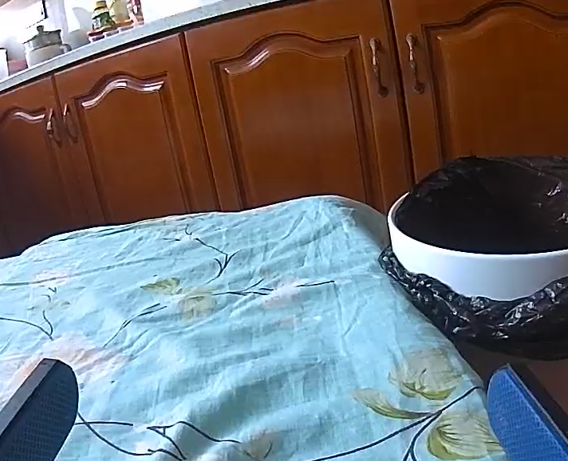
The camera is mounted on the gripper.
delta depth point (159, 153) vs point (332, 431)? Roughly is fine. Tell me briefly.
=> Approximately 95 centimetres.
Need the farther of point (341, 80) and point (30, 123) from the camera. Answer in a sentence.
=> I'd go with point (30, 123).
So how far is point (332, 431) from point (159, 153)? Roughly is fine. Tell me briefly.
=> Roughly 103 centimetres.
